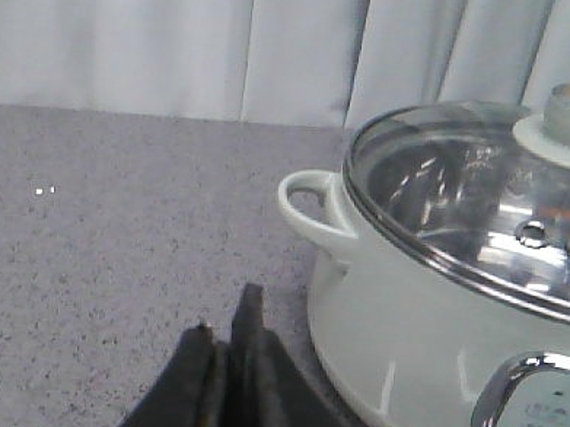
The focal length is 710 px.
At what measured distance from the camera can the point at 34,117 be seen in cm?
72.4

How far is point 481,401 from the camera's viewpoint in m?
0.330

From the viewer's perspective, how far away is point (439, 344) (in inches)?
13.19

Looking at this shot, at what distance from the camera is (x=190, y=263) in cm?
53.6

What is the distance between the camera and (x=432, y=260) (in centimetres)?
32.8

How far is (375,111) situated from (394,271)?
46.9 cm

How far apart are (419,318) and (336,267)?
0.214 ft

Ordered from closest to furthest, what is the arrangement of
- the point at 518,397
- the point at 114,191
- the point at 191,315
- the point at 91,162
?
1. the point at 518,397
2. the point at 191,315
3. the point at 114,191
4. the point at 91,162

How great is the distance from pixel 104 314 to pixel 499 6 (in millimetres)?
508

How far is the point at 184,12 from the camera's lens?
2.332 ft

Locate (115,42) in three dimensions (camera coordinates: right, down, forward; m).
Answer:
(-0.172, -0.174, 0.722)

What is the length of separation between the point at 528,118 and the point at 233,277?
234 millimetres

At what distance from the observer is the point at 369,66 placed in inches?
29.72

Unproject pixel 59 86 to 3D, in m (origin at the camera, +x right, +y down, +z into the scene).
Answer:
(-0.237, -0.133, 0.739)

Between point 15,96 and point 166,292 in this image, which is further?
point 15,96

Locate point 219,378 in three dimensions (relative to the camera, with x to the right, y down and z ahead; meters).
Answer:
(-0.010, 0.026, 0.113)

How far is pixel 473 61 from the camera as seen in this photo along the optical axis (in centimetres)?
77.2

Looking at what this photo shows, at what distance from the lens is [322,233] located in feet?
1.211

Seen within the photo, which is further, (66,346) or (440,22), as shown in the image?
(440,22)

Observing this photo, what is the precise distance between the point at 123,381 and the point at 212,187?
253 mm

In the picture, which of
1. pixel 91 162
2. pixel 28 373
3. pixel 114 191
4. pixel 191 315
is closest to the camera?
pixel 28 373

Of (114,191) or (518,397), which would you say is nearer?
(518,397)

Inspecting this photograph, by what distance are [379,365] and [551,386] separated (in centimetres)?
8.4
